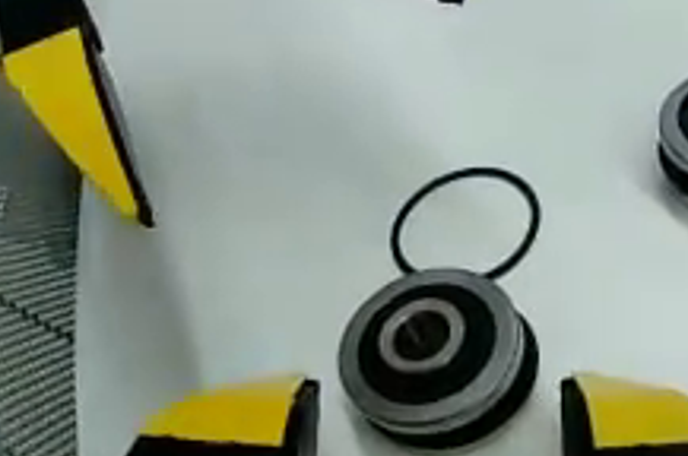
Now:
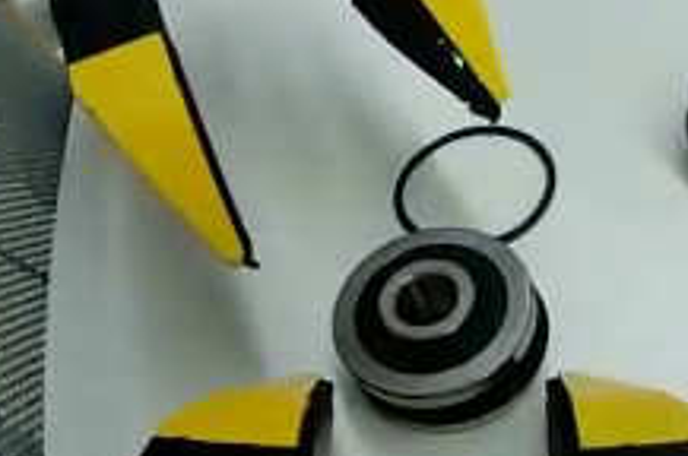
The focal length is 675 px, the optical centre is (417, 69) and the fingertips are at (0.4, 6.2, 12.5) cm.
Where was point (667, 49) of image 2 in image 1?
[640, 76]
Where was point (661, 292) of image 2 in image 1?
[642, 311]
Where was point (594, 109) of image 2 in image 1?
[571, 140]
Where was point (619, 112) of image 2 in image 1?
[595, 142]
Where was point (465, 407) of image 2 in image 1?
[463, 431]
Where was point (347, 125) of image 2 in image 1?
[341, 172]
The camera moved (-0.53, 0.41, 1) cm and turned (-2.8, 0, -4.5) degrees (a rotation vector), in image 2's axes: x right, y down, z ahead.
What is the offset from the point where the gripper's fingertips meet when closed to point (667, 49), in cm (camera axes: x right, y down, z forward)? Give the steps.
In image 1: (640, 76)
Lens distortion: too large to triangulate
Depth: about 19.8 cm
Right of the camera: about 7.7 cm
Down from the camera: about -0.6 cm
From the fingertips = (right, down, depth) - fingertips = (7.7, -0.6, 19.8) - (0.4, 6.2, 12.5) = (7.3, -6.8, 7.3) cm
Would closing now pinch that exact spot? no
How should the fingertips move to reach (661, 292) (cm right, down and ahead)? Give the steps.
In image 1: (642, 311)
Lens distortion: significant, but it mostly cancels in the depth
Corrected for the turn = (642, 311) rotated by (2.8, 0, 4.5) degrees = (620, 291)
Shift in x = 620 - 661 = -41 px
Pixels from centre = 620 - 417 = 203 px
Depth = (focal length * move right - pixels from centre * move ahead) / shift = (675 * (-0.53) - 203 * 1) / (-41) = (-357.75 - 203) / (-41) = -560.75 / (-41) = 13.7 cm
Right of the camera: about 5.4 cm
Down from the camera: about 5.0 cm
From the fingertips = (right, down, depth) - fingertips = (5.4, 5.0, 13.7) - (0.4, 6.2, 12.5) = (5.0, -1.2, 1.2) cm
Would closing now pinch that exact spot? maybe
